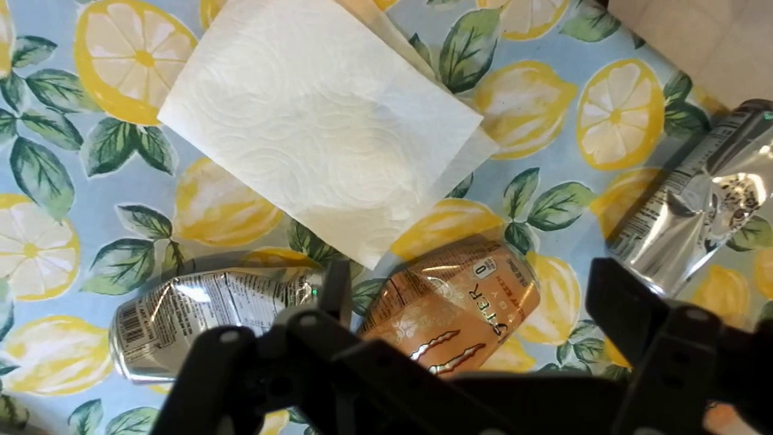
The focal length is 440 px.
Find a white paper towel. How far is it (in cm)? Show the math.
Pixel: (299, 101)
Endpoints: (208, 31), (433, 202)
Span in the image = √((433 - 208)² + (202 - 31)²) = 283 px
True span ≈ 18.6 cm
Distance = focal length · true span / span in the image = 440 · 18.6 / 283 = 28.9 cm
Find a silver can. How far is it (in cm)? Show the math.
Pixel: (709, 195)
Endpoints: (678, 165), (742, 227)
Span in the image = √((742 - 678)² + (227 - 165)²) = 89 px
True span ≈ 6.6 cm
Distance = focal length · true span / span in the image = 440 · 6.6 / 89 = 32.6 cm
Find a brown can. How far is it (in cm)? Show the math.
Pixel: (455, 302)
Endpoints: (409, 264), (496, 348)
Span in the image = √((496 - 409)² + (348 - 264)²) = 121 px
True span ≈ 8.7 cm
Distance = focal length · true span / span in the image = 440 · 8.7 / 121 = 31.6 cm
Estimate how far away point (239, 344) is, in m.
0.10
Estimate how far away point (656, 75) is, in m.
0.33
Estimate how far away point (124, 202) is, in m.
0.31
